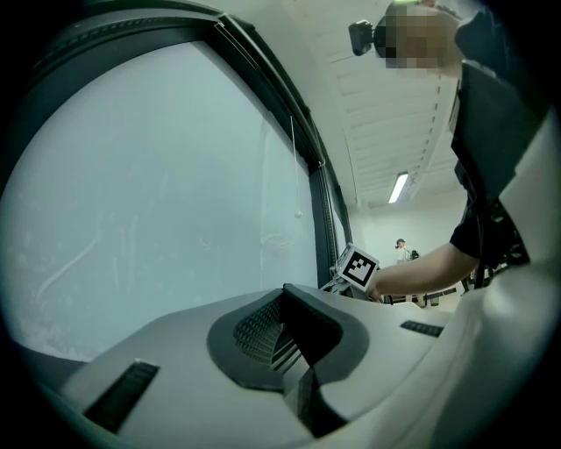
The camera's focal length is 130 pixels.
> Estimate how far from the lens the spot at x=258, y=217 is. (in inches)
11.4 in
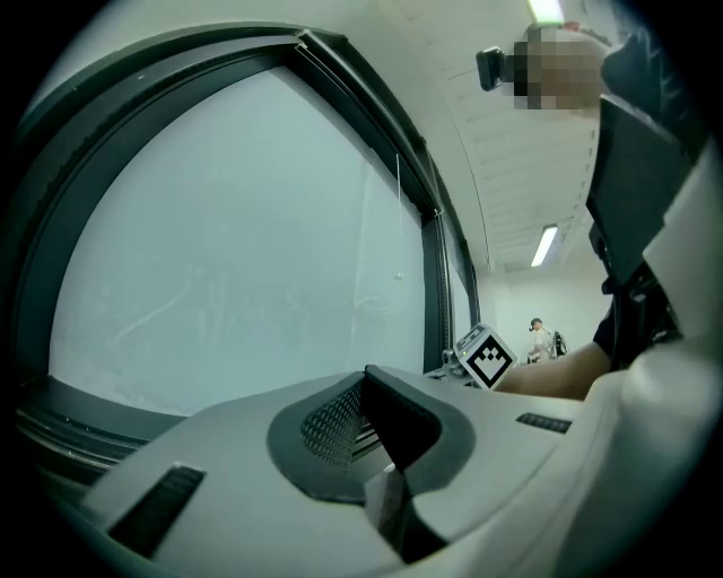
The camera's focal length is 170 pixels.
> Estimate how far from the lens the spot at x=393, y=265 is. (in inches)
18.5 in
